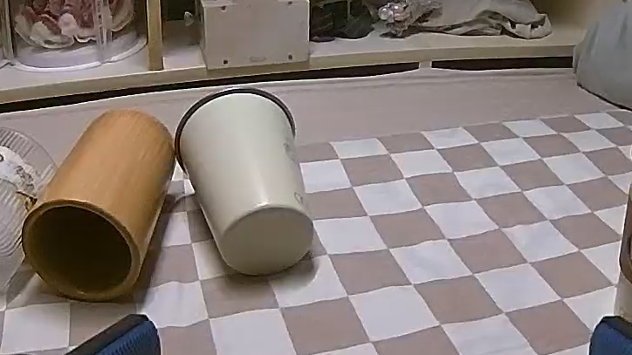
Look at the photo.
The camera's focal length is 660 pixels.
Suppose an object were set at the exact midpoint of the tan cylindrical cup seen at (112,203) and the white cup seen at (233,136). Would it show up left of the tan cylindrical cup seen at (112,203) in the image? No.
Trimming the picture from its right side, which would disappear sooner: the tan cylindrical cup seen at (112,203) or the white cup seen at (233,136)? The white cup.
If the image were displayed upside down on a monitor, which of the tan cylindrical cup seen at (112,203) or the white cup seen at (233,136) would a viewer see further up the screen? The tan cylindrical cup.
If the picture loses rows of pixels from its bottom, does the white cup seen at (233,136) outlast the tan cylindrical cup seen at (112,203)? Yes.
